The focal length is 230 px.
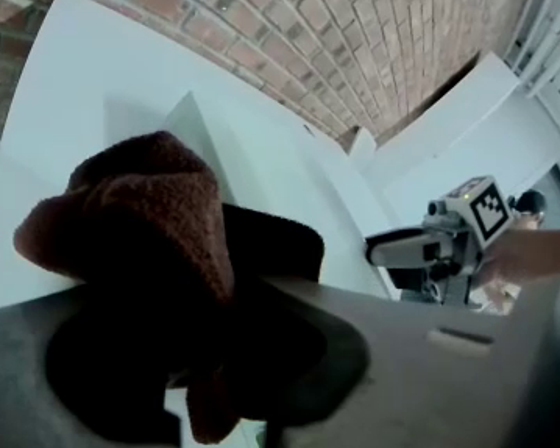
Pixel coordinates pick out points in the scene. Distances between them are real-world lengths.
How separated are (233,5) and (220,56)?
11.7 centimetres

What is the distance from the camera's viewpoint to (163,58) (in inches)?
9.93

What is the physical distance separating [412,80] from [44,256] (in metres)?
1.417

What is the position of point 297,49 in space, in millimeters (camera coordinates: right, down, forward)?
(69, -418, 491)

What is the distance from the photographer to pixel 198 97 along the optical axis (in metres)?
0.151

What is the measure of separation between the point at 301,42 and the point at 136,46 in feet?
1.383

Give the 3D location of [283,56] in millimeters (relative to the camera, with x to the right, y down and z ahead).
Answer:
(31, -400, 495)

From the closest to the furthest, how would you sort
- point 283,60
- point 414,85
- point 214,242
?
point 214,242
point 283,60
point 414,85

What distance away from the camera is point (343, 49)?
1.897 ft

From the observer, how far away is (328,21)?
449 mm

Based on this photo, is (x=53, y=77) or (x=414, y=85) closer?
(x=53, y=77)

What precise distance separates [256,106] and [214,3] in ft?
0.741

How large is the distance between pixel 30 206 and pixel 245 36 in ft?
1.615

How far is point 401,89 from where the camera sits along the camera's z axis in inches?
41.73

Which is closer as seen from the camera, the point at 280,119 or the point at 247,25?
the point at 247,25

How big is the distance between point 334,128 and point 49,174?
1138 millimetres

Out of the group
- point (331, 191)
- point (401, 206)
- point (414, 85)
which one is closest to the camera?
point (331, 191)

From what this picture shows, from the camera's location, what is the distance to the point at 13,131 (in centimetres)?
7.4

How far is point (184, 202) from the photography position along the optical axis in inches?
2.68

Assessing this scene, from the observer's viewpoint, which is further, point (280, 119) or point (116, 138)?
point (280, 119)

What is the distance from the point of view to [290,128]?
0.578 metres

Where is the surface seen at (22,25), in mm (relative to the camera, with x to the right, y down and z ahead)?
(-359, -269, 121)

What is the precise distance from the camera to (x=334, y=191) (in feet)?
1.096
